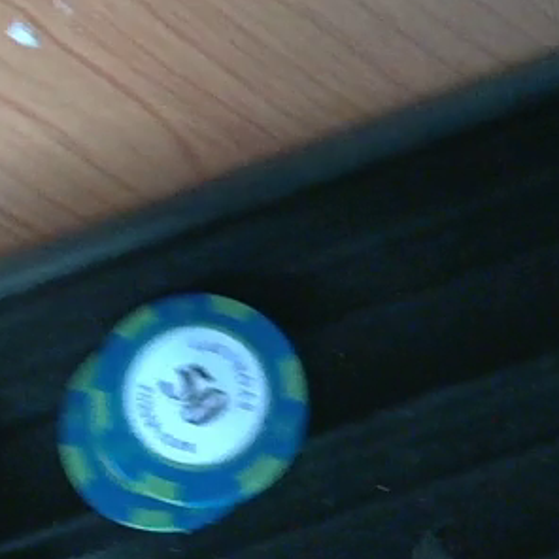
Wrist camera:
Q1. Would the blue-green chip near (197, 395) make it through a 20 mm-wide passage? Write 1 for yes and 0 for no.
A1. 0

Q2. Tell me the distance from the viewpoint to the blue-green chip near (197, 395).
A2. 13.7 cm.

